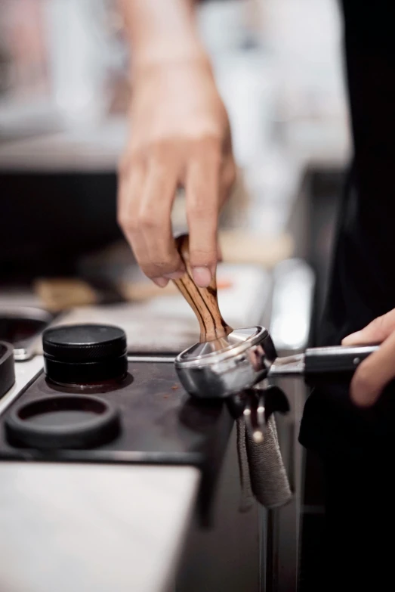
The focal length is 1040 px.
- Need the black rubber cap near <62, 422>'s length. Answer in a sentence.
- The overall length of the black rubber cap near <62, 422> works out to 0.070m.
- I'd like the real length of the round black lid, please. Answer in a sentence.
- Tip to tip, the round black lid measures about 0.057m.
- Could you estimate how far the wooden tamper handle near <201, 299> is from the camera? Answer in a sentence.
- The camera sees the wooden tamper handle near <201, 299> at a depth of 0.726m.
